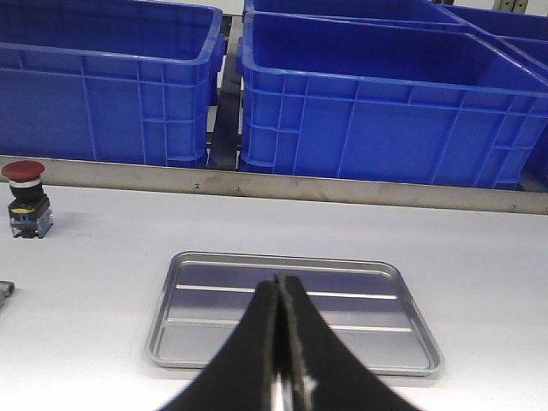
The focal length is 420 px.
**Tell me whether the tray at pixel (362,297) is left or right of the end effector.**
right

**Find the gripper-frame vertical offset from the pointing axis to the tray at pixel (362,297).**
down by 168 mm

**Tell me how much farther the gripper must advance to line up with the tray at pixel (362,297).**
256 mm

